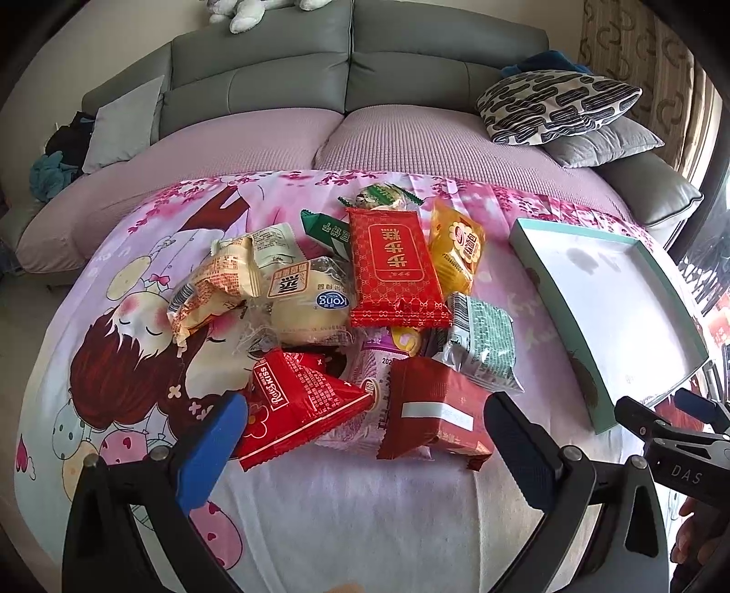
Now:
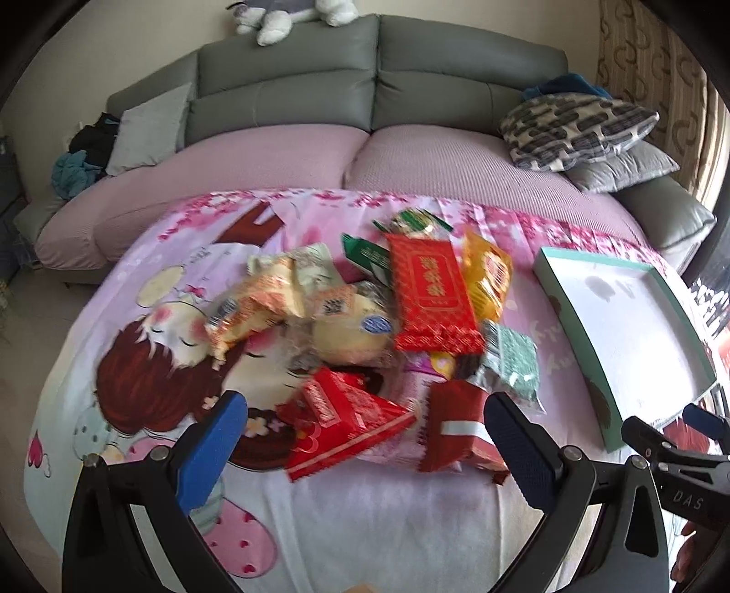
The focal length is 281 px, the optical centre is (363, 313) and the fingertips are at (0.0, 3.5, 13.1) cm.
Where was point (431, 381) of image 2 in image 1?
[392, 359]
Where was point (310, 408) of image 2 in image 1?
[260, 391]
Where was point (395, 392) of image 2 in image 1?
[354, 372]
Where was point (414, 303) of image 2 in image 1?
[372, 276]
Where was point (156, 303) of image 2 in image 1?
[124, 295]
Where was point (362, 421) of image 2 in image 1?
[314, 404]
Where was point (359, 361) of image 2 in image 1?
[316, 339]
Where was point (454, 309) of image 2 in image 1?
[417, 280]
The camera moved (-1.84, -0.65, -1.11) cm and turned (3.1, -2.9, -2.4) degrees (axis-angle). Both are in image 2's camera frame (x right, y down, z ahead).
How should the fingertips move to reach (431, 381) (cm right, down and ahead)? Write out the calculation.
In image 1: (392, 359)
Lens distortion: too large to triangulate
Estimated depth ≈ 16.5 cm
Right of the camera ≈ 4.2 cm
Down from the camera ≈ 4.2 cm
From the fingertips = (right, down, depth) - fingertips = (4.2, 4.2, 16.5) - (0.0, 3.5, 13.1) = (4.2, 0.7, 3.4) cm
Between the fingers? no
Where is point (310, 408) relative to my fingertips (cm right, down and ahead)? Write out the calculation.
In image 1: (260, 391)
Lens distortion: too large to triangulate
Estimated depth ≈ 14.1 cm
Right of the camera ≈ -2.9 cm
Down from the camera ≈ 5.0 cm
From the fingertips = (right, down, depth) - fingertips = (-2.9, 5.0, 14.1) - (0.0, 3.5, 13.1) = (-2.9, 1.5, 1.0) cm
Between the fingers? no
